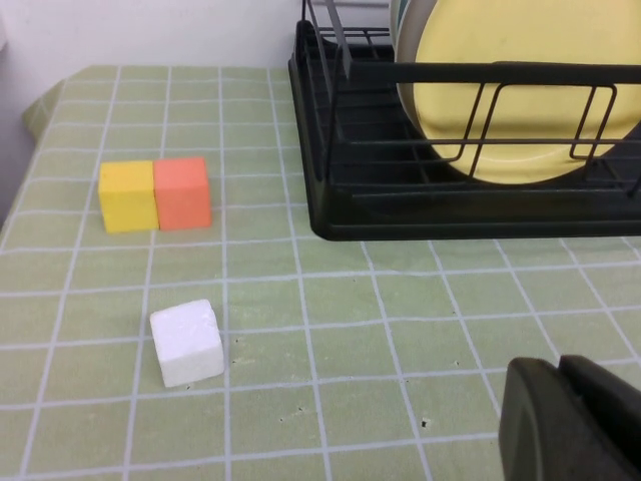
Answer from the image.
The depth of the point at (144, 58) minus the depth of the point at (520, 250) comes out to 21 cm.
Measured in 3D, the distance from the point at (58, 292) to the point at (520, 250) is 34 cm.
The 3D distance between the point at (368, 90) and the point at (250, 461) comes to 42 cm.
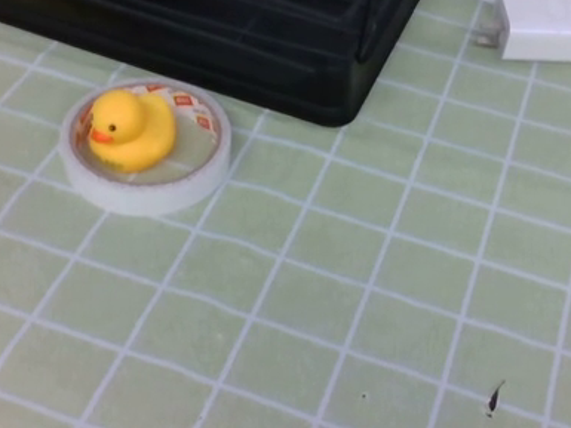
Measured in 3D, the distance from the point at (88, 291) to the point at (9, 178) is 9 cm.
The 3D distance between the point at (453, 301) and the point at (531, 209) comes to 9 cm.
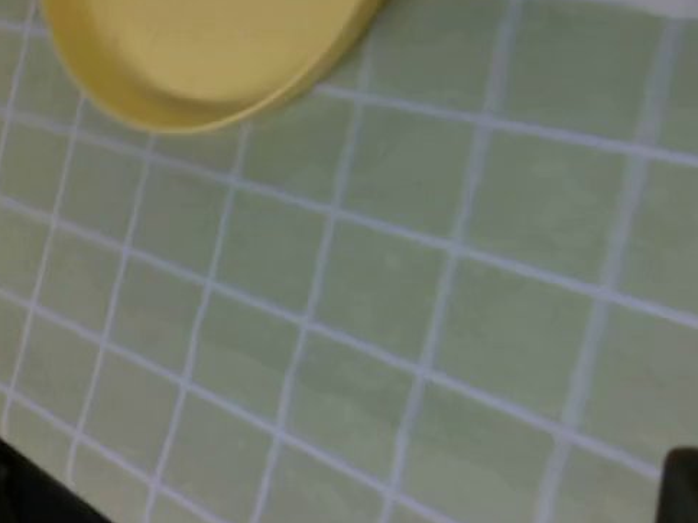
Measured in 3D, the distance from the point at (497, 218) to the point at (627, 94) is 5 cm.
The 3D distance between the point at (367, 161) and the point at (230, 451) comes to 12 cm.
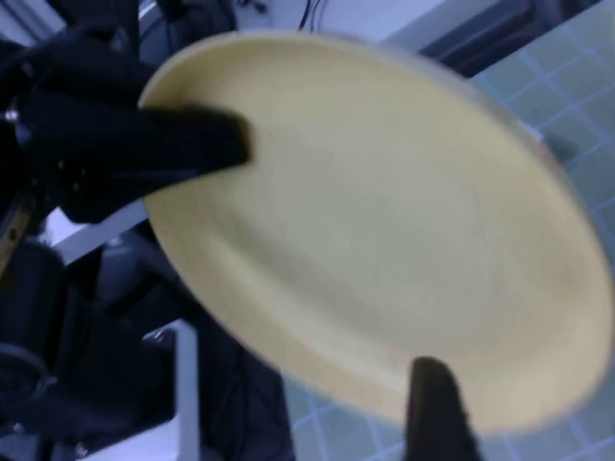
Measured in 3D, the distance from the point at (542, 79) to the point at (370, 16) is 25 cm.
The 3D distance between the point at (452, 435) and the point at (40, 274) comes to 38 cm.
